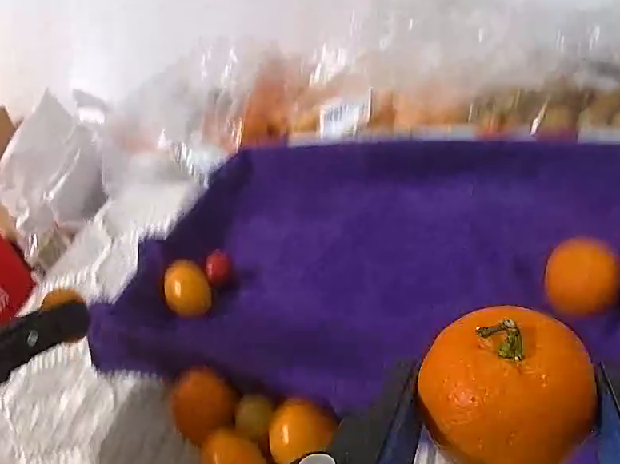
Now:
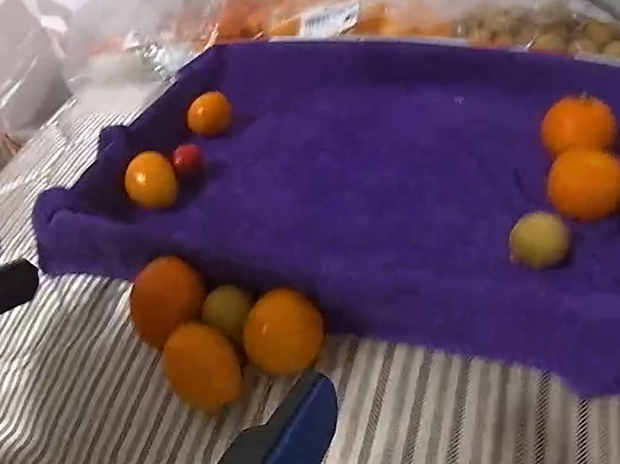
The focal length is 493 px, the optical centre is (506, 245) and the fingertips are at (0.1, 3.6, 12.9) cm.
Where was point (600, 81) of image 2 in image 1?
[600, 162]
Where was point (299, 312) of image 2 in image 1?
[315, 419]
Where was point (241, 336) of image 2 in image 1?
[267, 441]
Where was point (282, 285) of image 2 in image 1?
[302, 392]
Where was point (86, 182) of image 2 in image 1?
[128, 292]
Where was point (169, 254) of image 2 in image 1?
[205, 363]
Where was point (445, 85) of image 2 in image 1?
[453, 179]
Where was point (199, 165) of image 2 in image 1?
[230, 273]
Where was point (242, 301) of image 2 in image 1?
[266, 409]
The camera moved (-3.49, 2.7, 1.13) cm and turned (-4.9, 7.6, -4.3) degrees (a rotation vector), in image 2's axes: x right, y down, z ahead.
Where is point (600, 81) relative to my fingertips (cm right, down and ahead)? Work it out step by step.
Same point in image 1: (600, 162)
Lens distortion: small
Without the rotation = (600, 162) rotated by (4.9, -7.6, 4.3) degrees = (542, 125)
Disparity in x = 542 − 600 = -58 px
Pixels from centre = 542 − 506 = 36 px
Depth = (focal length × move right − pixels from centre × move ahead) ÷ disparity = (493 × (-3.49) − 36 × 1.13) ÷ (-58) = (-1720.57 − 40.68) ÷ (-58) = -1761.25 ÷ (-58) = 30.4 cm
Right of the camera ≈ 6.1 cm
Down from the camera ≈ -10.6 cm
Offset = (right, down, depth) − fingertips = (6.1, -10.6, 30.4) − (0.1, 3.6, 12.9) = (6.0, -14.2, 17.5) cm
Would the fingertips close on that exact spot? no
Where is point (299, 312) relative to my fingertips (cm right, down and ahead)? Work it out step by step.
Same point in image 1: (315, 419)
Lens distortion: too large to triangulate
Depth by eye ≈ 17.4 cm
Right of the camera ≈ -7.8 cm
Down from the camera ≈ 2.5 cm
Offset = (right, down, depth) − fingertips = (-7.8, 2.5, 17.4) − (0.1, 3.6, 12.9) = (-7.9, -1.1, 4.5) cm
Would the fingertips close on that exact spot? no
